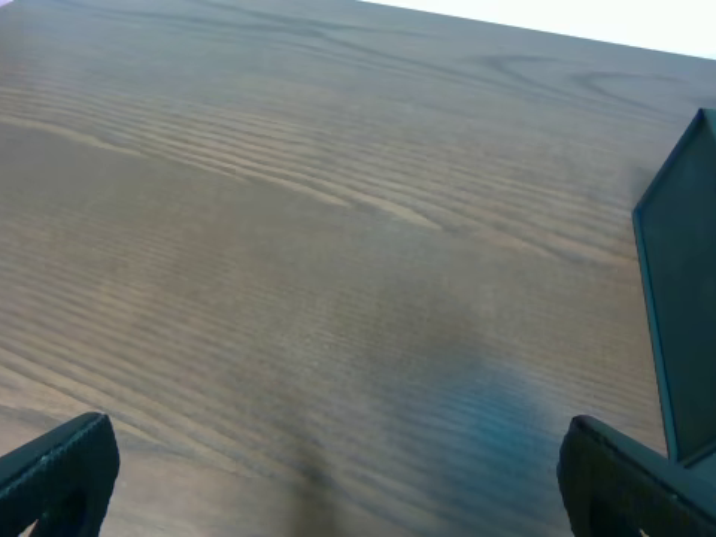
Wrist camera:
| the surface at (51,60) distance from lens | 17.2 inches. |
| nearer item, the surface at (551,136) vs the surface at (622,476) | The surface at (622,476). |
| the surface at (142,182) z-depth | 13.1 inches. |
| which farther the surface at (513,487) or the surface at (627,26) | The surface at (627,26). |
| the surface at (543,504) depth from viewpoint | 8.3 inches. |
